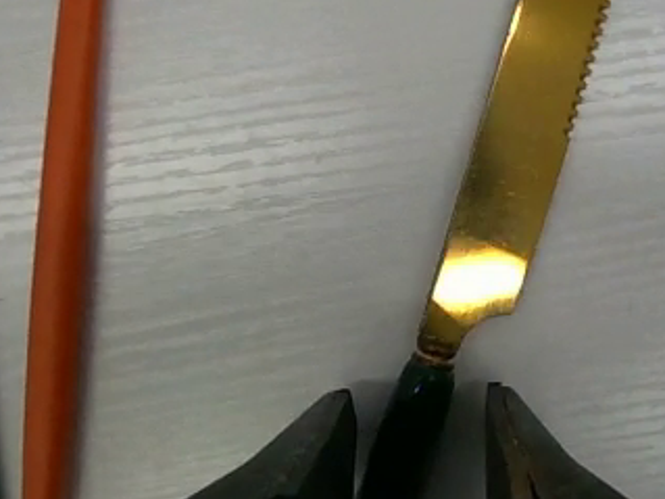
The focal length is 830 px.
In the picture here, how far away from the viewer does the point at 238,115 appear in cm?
15.1

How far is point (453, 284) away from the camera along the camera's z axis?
0.475 feet

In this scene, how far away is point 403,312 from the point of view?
0.491 feet

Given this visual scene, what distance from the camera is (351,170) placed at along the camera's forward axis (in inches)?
5.86

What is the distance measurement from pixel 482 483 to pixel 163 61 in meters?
0.10

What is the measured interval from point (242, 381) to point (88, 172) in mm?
46

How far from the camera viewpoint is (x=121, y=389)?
158 millimetres

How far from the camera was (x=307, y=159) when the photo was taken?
0.492ft

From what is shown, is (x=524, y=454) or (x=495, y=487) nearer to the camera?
(x=524, y=454)

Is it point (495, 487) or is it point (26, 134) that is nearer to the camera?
point (495, 487)

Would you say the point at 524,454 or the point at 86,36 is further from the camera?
the point at 86,36

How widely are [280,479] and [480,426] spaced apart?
0.191 feet

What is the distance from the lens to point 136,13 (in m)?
0.15

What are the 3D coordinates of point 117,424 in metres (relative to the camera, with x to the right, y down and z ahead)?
(-0.040, 0.033, 0.159)

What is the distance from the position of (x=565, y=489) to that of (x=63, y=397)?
0.10 meters

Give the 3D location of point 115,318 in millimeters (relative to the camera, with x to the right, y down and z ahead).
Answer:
(-39, 13, 157)

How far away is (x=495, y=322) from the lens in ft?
0.48
